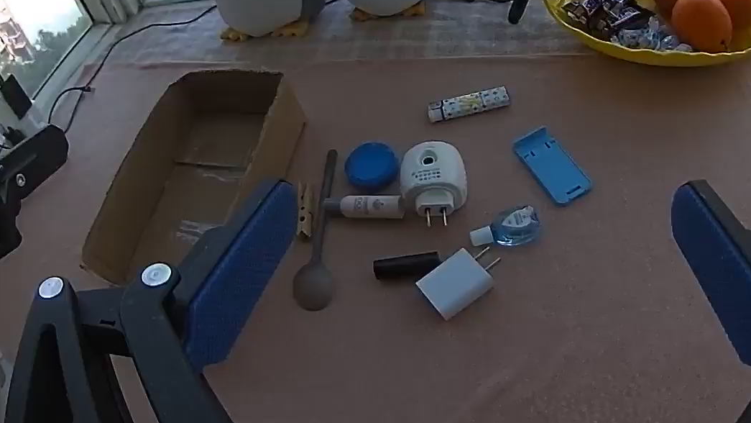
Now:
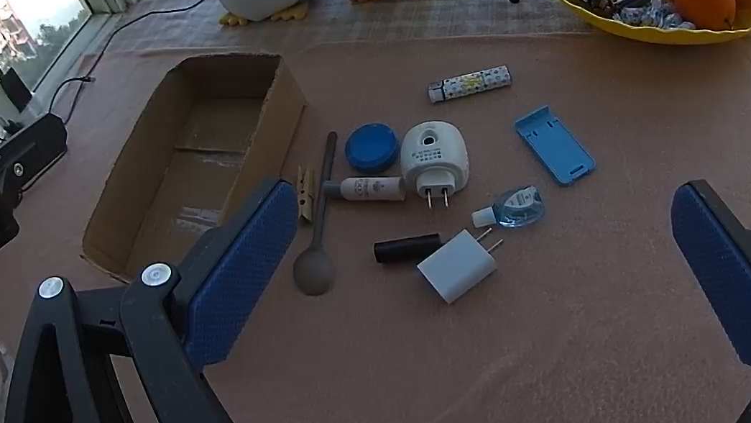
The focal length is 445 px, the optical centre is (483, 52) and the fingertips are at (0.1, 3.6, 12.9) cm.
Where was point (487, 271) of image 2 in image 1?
[485, 289]
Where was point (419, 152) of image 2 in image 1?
[418, 172]
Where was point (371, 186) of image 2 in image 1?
[371, 204]
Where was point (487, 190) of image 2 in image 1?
[485, 209]
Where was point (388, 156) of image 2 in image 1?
[387, 175]
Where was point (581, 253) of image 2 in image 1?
[577, 271]
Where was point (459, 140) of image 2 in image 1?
[458, 160]
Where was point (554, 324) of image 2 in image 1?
[550, 339]
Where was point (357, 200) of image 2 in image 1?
[356, 217]
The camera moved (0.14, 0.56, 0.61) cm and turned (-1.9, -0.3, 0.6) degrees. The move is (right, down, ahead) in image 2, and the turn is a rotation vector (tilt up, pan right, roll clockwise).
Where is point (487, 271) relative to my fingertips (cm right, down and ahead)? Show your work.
In image 1: (485, 289)
Lens distortion: too large to triangulate
Estimated depth ≈ 29.3 cm
Right of the camera ≈ 0.3 cm
Down from the camera ≈ 15.8 cm
Offset = (right, down, depth) − fingertips = (0.3, 15.8, 29.3) − (0.1, 3.6, 12.9) = (0.2, 12.2, 16.4) cm
Would the fingertips close on that exact spot? no
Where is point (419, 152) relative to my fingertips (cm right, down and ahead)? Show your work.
In image 1: (418, 172)
Lens distortion: small
With the camera's turn undone = (418, 172) rotated by (1.9, 0.3, -0.6) degrees = (422, 157)
Parallax in y = 157 − 152 = 5 px, too small to triangulate
Estimated depth ≈ 33.1 cm
Right of the camera ≈ -4.9 cm
Down from the camera ≈ 7.6 cm
Offset = (right, down, depth) − fingertips = (-4.9, 7.6, 33.1) − (0.1, 3.6, 12.9) = (-5.0, 4.0, 20.2) cm
Would the fingertips close on that exact spot? no
